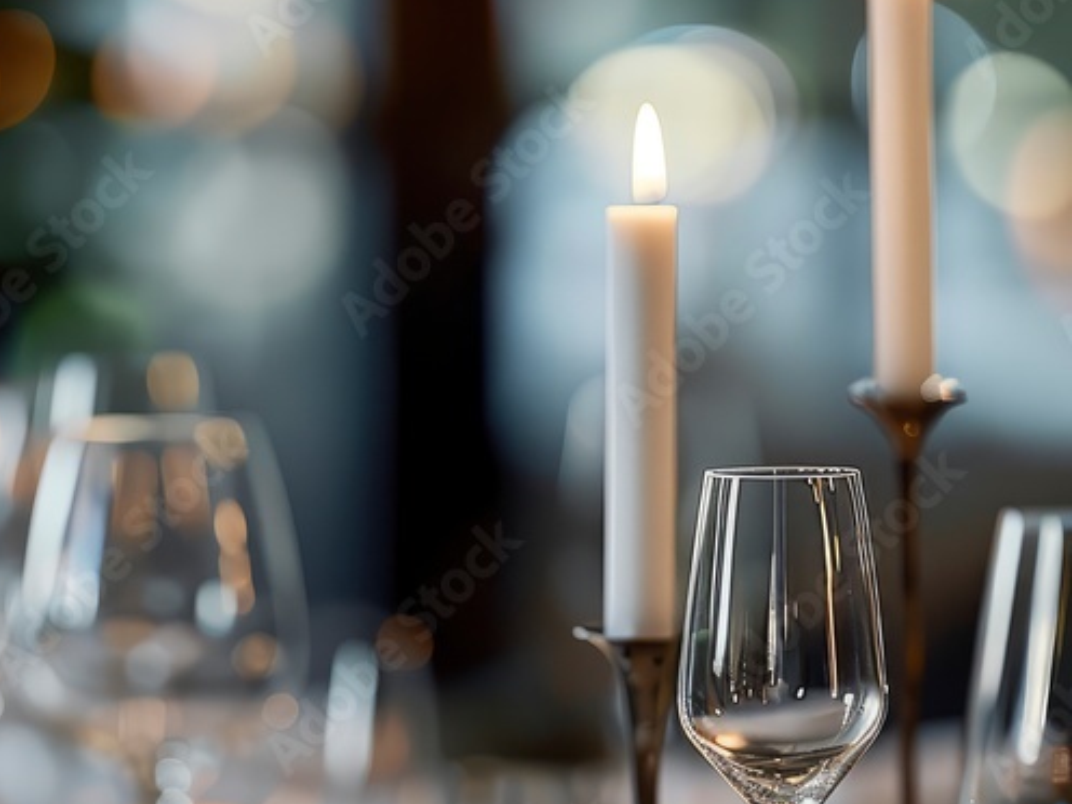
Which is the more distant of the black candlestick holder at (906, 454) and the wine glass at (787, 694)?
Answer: the black candlestick holder
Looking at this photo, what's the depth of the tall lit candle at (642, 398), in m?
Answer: ~1.121 m
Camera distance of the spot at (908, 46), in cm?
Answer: ~121.5 cm
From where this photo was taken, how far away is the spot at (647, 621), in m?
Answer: ~1.137 m
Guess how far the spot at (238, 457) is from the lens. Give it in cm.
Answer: ~132.0 cm
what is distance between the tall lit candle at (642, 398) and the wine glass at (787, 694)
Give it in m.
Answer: ~0.139 m
